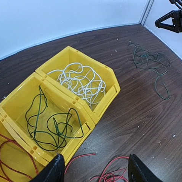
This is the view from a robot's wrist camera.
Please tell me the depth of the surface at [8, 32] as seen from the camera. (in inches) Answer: About 14.1 inches
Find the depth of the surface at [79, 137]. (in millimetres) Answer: About 246 millimetres
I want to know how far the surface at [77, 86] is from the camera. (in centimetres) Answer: About 35.2 centimetres
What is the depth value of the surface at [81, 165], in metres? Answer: About 0.247 metres
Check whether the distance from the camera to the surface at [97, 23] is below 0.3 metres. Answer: No
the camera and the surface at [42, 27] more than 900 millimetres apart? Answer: No
